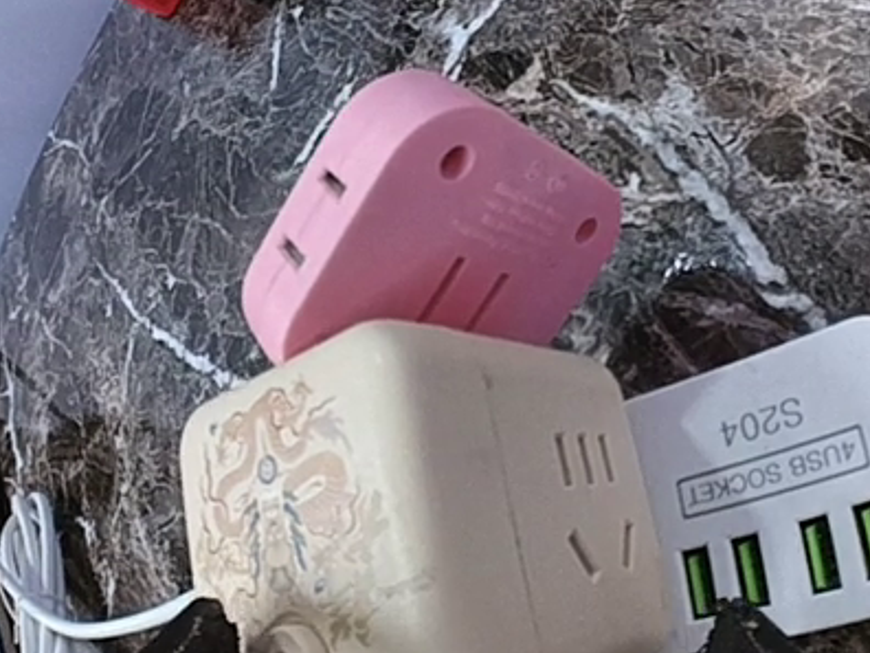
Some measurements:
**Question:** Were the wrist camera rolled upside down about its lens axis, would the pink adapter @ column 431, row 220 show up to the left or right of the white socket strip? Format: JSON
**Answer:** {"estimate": "right"}

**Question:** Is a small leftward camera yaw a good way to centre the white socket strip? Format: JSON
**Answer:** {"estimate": "no"}

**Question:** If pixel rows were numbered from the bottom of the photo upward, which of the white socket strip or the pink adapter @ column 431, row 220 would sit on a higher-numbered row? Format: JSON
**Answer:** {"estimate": "the pink adapter"}

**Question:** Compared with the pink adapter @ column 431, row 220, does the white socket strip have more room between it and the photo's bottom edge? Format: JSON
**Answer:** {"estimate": "no"}

